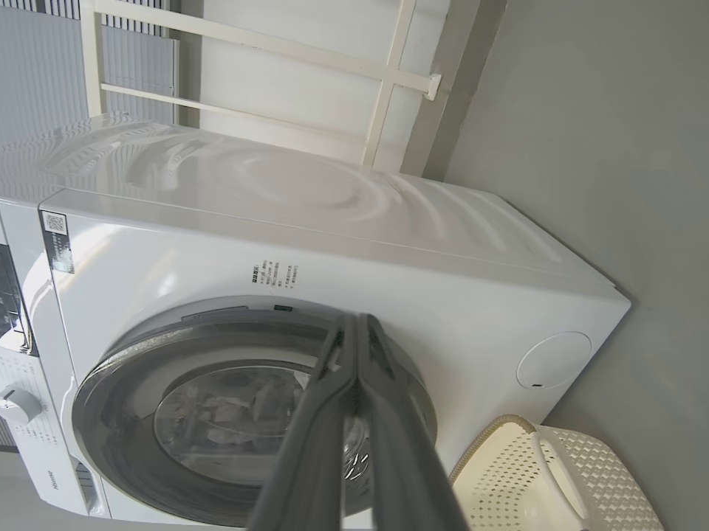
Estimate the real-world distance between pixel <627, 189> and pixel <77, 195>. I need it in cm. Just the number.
67
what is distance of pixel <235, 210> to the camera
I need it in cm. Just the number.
40
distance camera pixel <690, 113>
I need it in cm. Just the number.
41
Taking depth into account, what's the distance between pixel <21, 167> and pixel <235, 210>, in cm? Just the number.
24
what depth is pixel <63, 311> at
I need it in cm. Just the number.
37
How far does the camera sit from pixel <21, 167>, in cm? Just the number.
37
